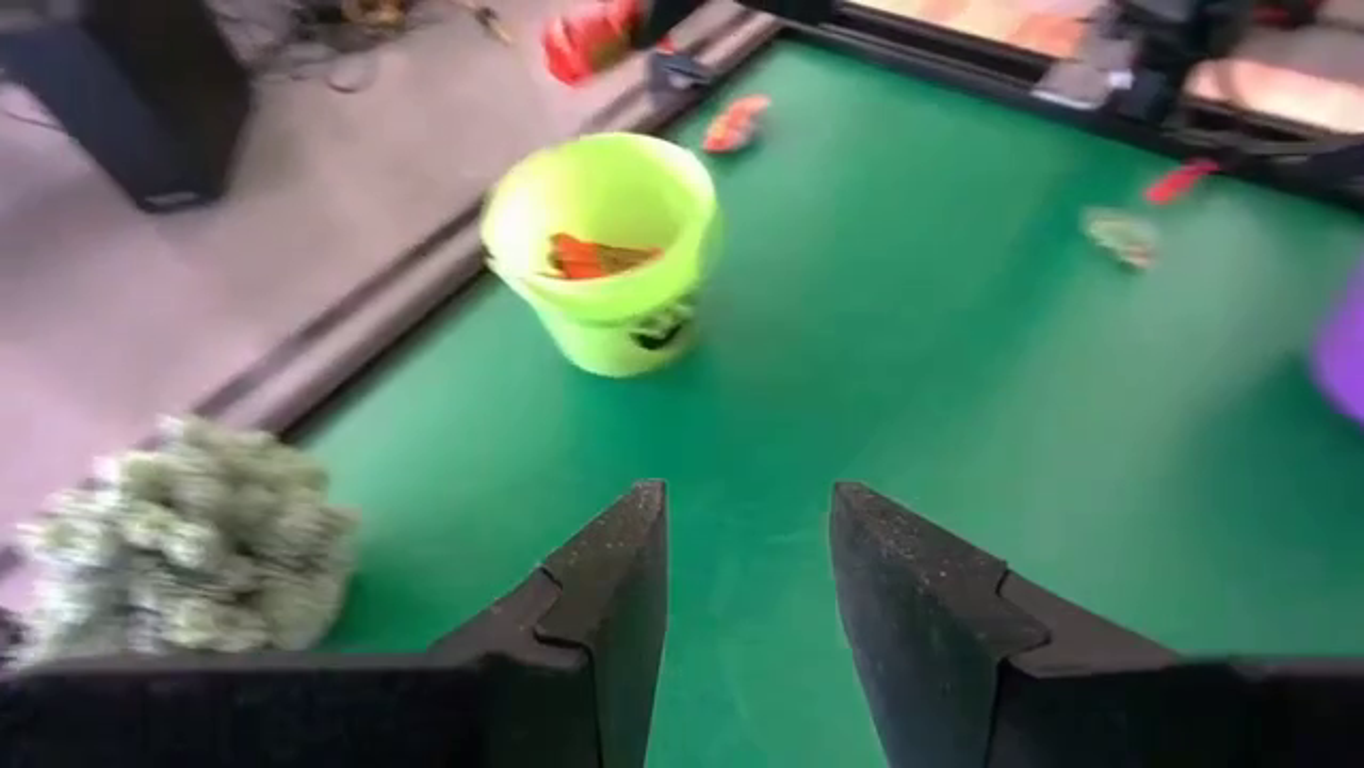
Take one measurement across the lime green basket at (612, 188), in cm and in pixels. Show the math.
True span ≈ 14.7 cm
Edge pixels: (484, 218), (702, 276)
Apparent span = √((702 - 484)² + (276 - 218)²) = 226 px
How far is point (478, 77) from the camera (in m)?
2.42
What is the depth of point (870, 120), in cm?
65.7
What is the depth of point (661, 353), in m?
0.50
